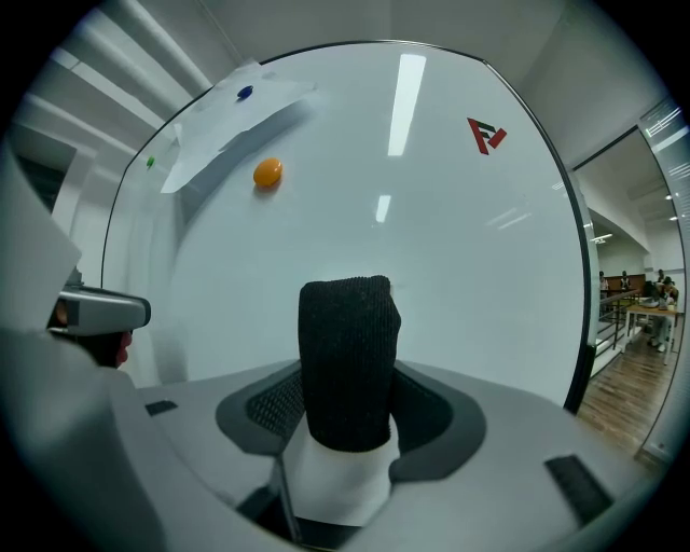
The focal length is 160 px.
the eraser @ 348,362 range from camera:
79 mm
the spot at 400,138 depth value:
118 mm
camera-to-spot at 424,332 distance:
108 mm
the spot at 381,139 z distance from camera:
120 mm
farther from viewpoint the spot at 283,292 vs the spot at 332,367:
the spot at 283,292
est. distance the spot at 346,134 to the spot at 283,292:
155 mm
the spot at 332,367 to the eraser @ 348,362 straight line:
9 mm
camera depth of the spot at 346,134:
124 mm
